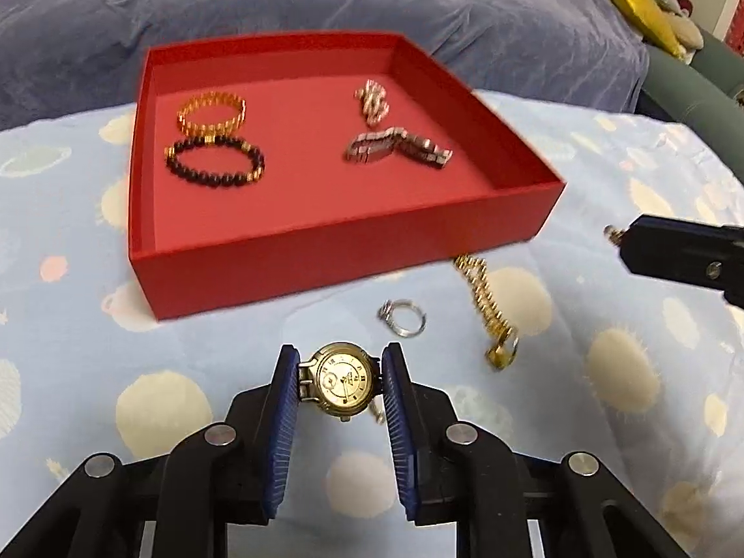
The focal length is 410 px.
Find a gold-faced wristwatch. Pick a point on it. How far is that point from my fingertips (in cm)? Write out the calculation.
Where the fingertips would meet: pixel (343, 364), depth ~ 13.1 cm
Gold-faced wristwatch: pixel (340, 378), depth ~ 12.2 cm
Forward = object depth - fingertip depth = 12.2 - 13.1 = -0.9 cm
Right of the fingertips ~ -0.1 cm
Down from the fingertips ~ 0.2 cm
Total distance = sqrt(forward**2 + right**2 + down**2) = sqrt((-0.9)**2 + (-0.1)**2 + 0.2**2) = 0.9 cm
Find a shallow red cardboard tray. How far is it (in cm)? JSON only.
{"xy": [245, 257], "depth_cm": 17.0}
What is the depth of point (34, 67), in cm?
55.9
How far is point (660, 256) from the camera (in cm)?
11.1
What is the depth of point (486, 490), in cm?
6.2
